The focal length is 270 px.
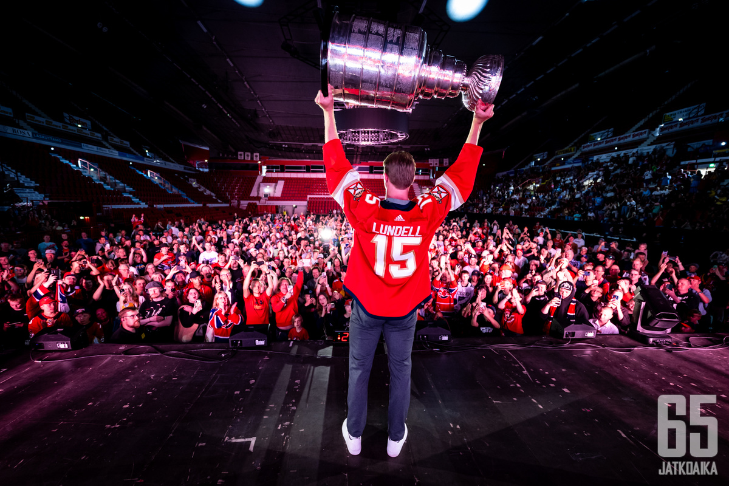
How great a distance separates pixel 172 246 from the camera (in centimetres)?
635

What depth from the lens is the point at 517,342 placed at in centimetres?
274

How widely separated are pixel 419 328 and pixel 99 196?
16.7 metres

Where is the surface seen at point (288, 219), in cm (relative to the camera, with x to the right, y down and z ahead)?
(-426, -131, 1533)

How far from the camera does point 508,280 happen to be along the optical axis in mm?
3791

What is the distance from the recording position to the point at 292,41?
20.5 feet

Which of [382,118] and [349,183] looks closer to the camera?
[349,183]

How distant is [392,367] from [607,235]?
984cm

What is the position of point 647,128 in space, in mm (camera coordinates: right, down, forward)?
(14696, -5938, 14219)

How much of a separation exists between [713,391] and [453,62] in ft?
10.0

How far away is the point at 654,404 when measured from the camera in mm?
1926

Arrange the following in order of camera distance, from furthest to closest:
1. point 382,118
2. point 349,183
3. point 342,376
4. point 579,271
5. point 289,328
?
point 382,118
point 579,271
point 289,328
point 342,376
point 349,183

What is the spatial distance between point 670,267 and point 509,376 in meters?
4.22

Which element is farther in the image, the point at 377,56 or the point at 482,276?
the point at 482,276

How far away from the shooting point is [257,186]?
26.2m

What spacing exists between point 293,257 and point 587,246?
9169mm

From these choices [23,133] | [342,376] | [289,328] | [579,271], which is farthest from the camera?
[23,133]

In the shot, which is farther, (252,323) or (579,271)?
(579,271)

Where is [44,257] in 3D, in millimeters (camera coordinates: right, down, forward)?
(-7647, 341, 6543)

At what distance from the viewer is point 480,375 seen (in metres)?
2.25

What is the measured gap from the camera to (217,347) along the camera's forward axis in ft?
8.54

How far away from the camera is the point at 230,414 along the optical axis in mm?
1823

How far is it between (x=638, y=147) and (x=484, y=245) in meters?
13.6
